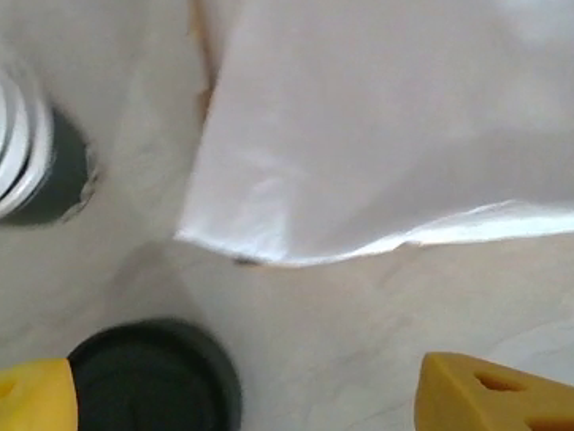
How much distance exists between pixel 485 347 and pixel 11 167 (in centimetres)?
25.0

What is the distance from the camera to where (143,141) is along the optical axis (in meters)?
0.365

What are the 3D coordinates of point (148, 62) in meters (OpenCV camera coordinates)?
(-0.085, -0.094, 0.370)

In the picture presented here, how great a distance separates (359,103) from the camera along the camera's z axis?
324mm

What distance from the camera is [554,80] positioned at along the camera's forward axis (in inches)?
12.60

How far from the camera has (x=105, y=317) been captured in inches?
14.01

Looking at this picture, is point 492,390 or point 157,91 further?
point 157,91

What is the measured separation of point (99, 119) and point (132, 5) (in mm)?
76

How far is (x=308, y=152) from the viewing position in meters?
0.308

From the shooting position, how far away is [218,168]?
0.959 ft

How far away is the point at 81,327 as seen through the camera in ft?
1.169

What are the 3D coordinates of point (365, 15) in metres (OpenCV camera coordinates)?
(0.042, -0.108, 0.333)

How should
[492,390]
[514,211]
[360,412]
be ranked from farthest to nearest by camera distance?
[360,412], [514,211], [492,390]

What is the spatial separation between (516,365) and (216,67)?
22.0cm

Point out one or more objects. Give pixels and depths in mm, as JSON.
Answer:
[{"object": "takeout coffee", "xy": [149, 417], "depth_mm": 280}]

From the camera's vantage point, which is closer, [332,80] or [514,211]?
[514,211]

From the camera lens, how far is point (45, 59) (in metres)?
0.376

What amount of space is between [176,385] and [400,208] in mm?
131
